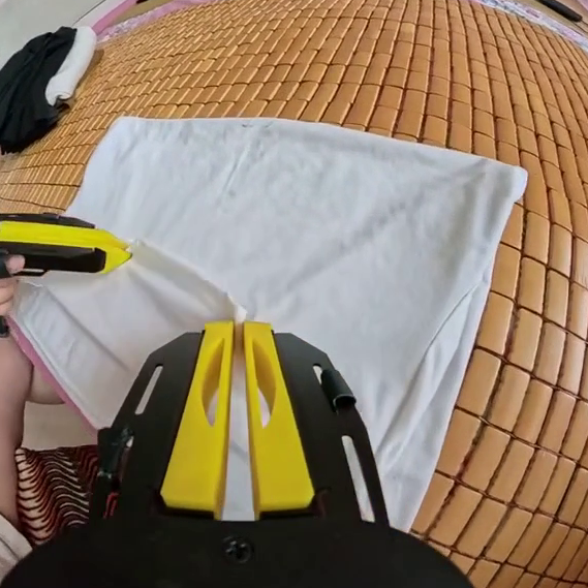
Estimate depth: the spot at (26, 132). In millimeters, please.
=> 353 mm.
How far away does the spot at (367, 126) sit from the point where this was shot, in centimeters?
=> 21.6 cm.
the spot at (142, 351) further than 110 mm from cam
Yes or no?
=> Yes.
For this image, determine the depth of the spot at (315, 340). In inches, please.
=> 6.4 in.
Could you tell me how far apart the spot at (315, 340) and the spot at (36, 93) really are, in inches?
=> 25.3 in.
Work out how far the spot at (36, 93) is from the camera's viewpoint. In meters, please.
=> 0.323 m.
